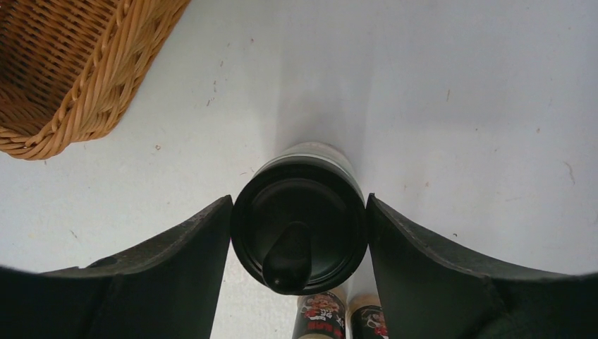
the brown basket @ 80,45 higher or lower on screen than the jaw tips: higher
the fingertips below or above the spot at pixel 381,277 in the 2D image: above
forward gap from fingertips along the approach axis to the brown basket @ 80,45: 13.8 cm
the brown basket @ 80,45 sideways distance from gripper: 16.8 cm left
